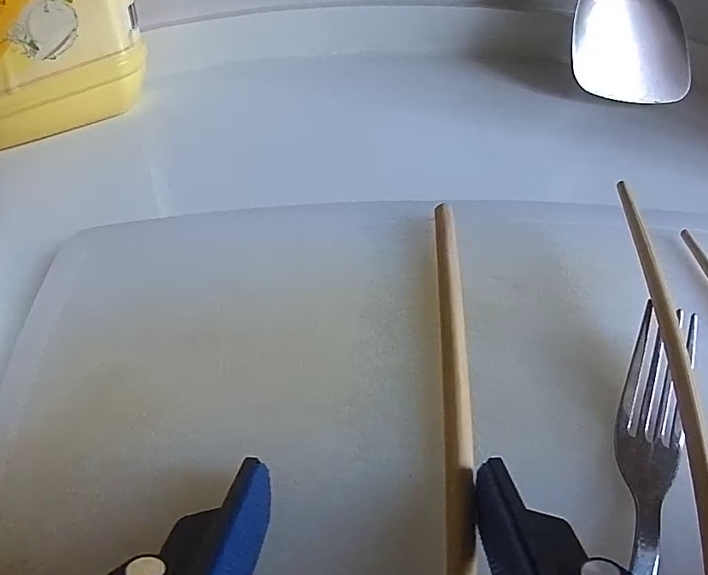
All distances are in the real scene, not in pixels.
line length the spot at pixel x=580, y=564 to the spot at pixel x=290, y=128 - 9.9 inches
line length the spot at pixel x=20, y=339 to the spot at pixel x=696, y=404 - 8.7 inches
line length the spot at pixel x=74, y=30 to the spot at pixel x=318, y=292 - 9.1 inches
